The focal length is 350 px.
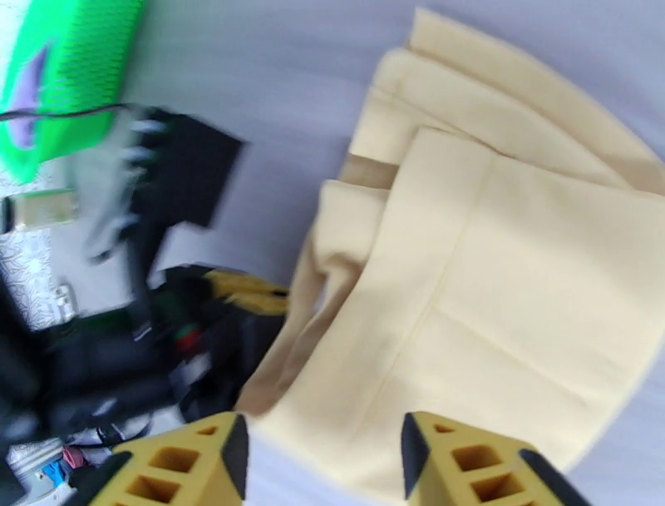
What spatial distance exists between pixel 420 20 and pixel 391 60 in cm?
3.5

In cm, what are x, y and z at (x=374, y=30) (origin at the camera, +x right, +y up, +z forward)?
(2.5, 13.2, 17.1)

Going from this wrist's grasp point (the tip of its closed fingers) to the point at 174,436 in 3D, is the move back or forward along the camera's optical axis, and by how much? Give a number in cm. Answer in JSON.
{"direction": "back", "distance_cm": 1.9}

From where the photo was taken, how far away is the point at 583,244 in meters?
0.135

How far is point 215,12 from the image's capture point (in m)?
0.209

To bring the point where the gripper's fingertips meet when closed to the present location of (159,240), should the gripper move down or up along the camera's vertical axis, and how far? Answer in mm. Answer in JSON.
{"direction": "up", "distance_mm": 56}

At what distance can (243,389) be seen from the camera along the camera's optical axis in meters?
0.159

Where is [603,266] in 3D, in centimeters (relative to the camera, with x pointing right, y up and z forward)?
(13.4, -0.5, 13.1)

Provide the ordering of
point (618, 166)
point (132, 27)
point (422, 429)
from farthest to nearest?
point (132, 27), point (618, 166), point (422, 429)

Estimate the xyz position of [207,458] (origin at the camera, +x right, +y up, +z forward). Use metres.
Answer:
(-0.027, -0.044, 0.064)

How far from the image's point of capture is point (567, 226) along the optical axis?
0.456 ft

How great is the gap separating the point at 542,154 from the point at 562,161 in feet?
0.037

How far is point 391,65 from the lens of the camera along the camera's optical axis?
158 mm

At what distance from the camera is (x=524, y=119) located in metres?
0.139

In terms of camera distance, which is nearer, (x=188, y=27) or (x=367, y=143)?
(x=367, y=143)

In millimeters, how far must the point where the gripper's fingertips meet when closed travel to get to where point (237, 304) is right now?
86

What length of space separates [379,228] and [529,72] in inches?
4.70

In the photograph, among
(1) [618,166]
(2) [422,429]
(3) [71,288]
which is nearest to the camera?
(2) [422,429]

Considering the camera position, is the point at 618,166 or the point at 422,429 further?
the point at 618,166

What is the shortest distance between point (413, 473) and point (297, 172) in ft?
0.571

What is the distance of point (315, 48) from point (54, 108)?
0.214 m

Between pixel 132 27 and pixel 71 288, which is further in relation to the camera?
pixel 71 288

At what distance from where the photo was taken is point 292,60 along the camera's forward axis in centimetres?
19.4

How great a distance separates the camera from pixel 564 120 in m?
0.136

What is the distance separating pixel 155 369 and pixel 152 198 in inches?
2.94

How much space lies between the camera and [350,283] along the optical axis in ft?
0.605

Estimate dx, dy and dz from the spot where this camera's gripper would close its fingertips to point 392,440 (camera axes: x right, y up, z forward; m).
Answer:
(0.030, -0.048, 0.074)
